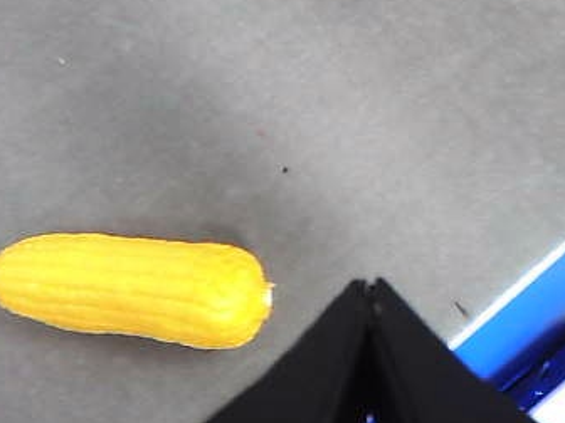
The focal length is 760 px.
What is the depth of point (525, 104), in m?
0.419
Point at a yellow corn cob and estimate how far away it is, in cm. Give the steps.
Location: (204, 296)
Edges: (122, 333), (130, 239)
Apparent span = sqrt((130 - 122)**2 + (333 - 239)**2) = 94 px
True span ~ 4.2 cm
Distance = focal length * true span / apparent span = 760 * 4.2 / 94 = 34.0 cm
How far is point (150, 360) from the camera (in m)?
0.368
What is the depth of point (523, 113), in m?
0.417
